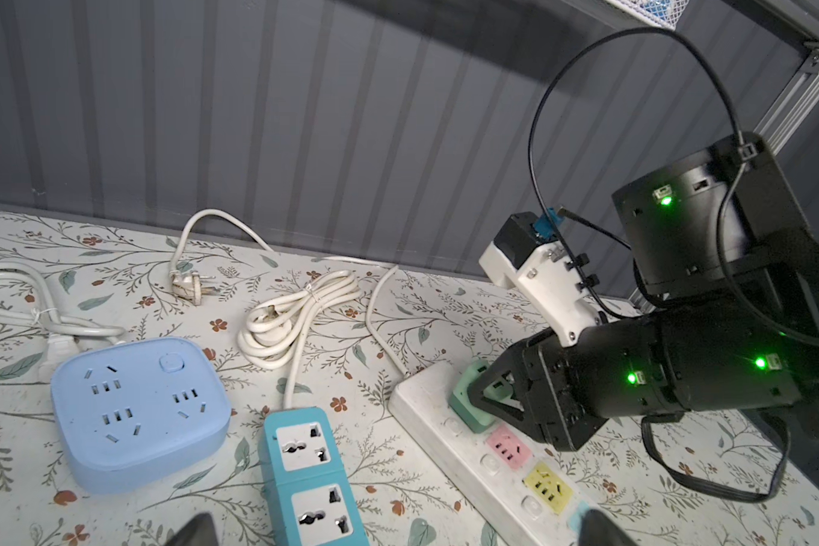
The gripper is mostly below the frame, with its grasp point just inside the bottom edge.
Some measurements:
What is the Euclidean distance from the gripper fingertips to the teal power strip located at <319, 504>?
19.5 centimeters
Give me the side offset to the white strip located at <450, 449>, measured from the fingertips.
right 4.8 centimeters
How far in front of the end effector tip, along its axis, is the white strip located at <450, 449>?
19.1 centimeters
